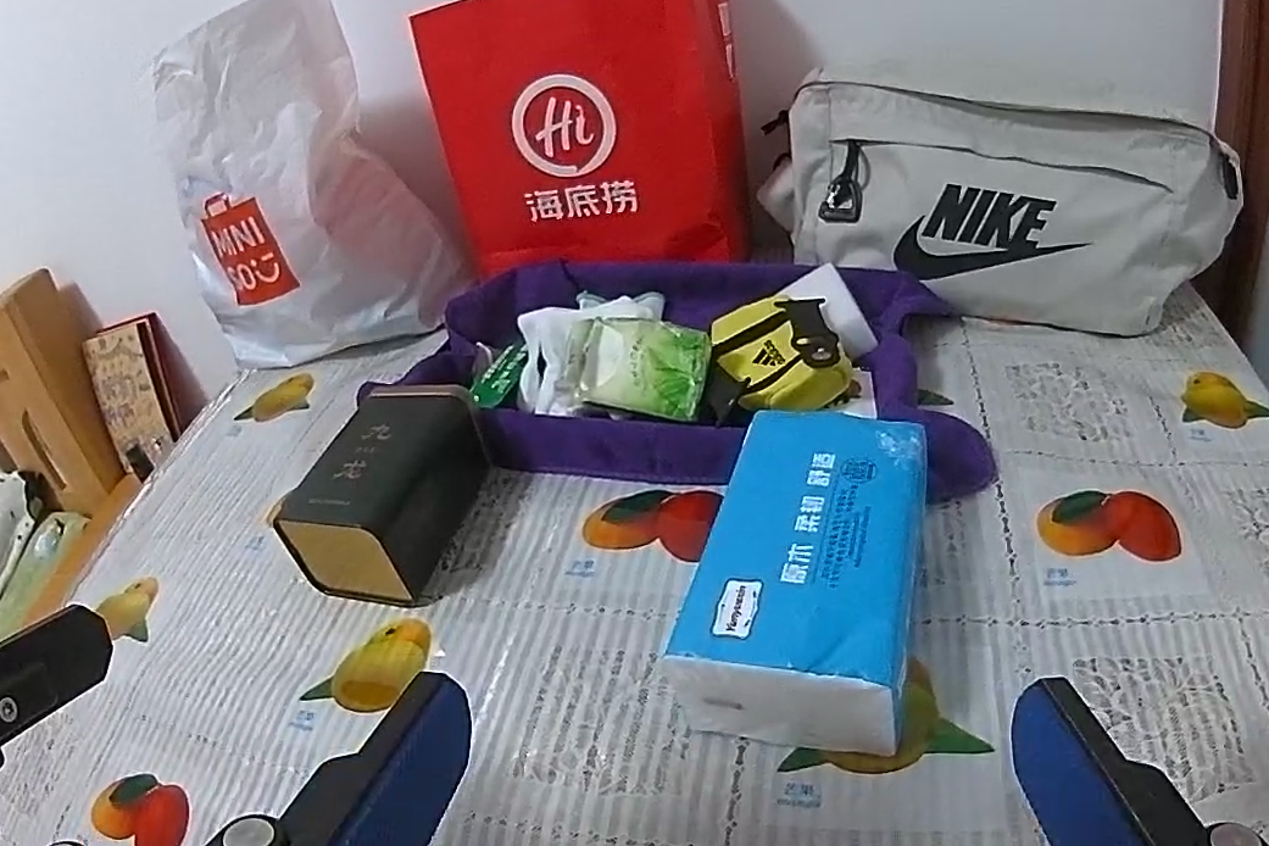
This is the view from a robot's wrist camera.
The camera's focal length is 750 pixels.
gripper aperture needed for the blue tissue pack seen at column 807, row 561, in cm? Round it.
Best guess: 9 centimeters.
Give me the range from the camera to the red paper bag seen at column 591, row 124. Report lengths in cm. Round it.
Looks like 52 centimeters.
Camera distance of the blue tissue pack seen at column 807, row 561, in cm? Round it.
Roughly 30 centimeters from the viewpoint.
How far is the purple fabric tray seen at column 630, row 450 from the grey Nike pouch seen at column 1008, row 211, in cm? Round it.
I'd say 31 centimeters.
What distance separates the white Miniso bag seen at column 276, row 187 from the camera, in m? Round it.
0.47 meters from the camera.
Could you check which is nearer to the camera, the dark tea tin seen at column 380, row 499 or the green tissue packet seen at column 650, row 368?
The dark tea tin is closest.
